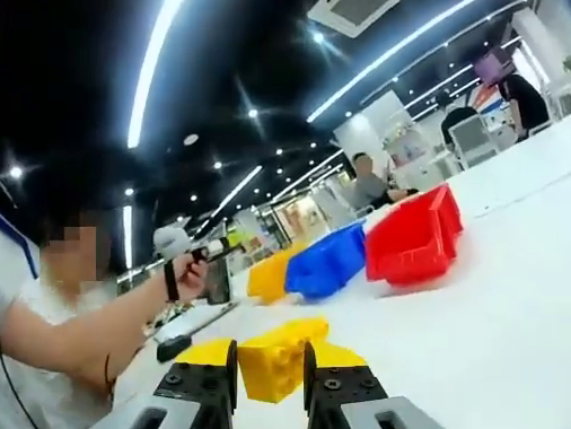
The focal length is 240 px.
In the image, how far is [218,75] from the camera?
7.358 ft

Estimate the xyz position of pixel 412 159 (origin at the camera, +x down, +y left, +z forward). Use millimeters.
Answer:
(-902, -2046, 3390)

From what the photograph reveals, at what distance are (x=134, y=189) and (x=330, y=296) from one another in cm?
393.0

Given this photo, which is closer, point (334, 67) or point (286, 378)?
point (286, 378)

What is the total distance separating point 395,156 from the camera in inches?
141.45

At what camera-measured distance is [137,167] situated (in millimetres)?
2909

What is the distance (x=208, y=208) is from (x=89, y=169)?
2825 mm

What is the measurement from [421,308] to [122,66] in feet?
7.85

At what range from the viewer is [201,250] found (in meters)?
0.47

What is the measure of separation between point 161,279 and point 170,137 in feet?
9.71

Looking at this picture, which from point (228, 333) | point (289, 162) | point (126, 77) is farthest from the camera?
point (289, 162)

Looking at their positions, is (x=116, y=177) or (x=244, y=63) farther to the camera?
(x=116, y=177)

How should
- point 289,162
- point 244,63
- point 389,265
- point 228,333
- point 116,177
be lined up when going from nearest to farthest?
point 389,265
point 228,333
point 244,63
point 116,177
point 289,162

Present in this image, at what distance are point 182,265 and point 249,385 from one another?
386mm

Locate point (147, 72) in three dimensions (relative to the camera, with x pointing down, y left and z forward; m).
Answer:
(-1.227, 1.130, 1.502)

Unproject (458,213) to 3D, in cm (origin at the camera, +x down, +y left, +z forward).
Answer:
(-0.6, -26.6, 29.6)

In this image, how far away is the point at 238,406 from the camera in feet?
0.58

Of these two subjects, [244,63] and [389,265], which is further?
[244,63]

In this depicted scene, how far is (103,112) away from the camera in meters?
1.71

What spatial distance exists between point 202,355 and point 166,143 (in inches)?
133.13

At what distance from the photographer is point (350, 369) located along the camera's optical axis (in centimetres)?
7.2

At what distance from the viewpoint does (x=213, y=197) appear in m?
4.91

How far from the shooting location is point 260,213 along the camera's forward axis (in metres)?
5.05
